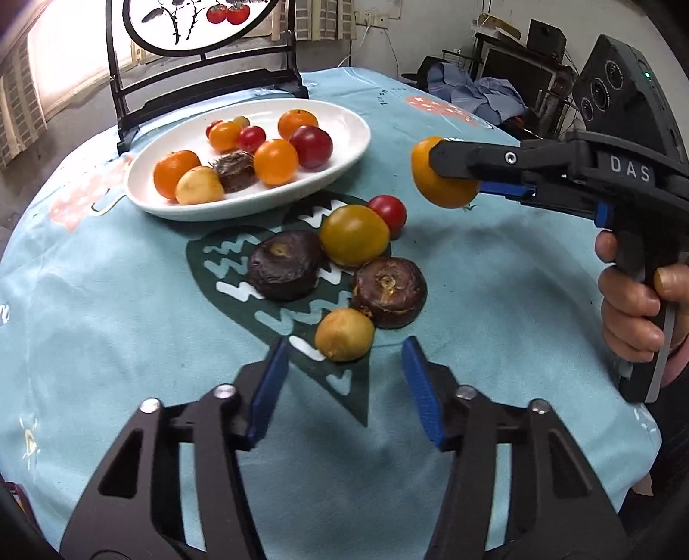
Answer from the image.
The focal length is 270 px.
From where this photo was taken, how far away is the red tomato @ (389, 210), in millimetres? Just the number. 173
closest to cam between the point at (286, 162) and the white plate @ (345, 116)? point at (286, 162)
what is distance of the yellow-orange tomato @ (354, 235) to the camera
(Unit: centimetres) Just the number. 15.0
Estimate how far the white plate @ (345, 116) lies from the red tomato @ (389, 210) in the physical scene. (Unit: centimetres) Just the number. 17.2
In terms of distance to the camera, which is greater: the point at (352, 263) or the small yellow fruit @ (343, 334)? point at (352, 263)
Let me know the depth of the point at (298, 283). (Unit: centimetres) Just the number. 14.4
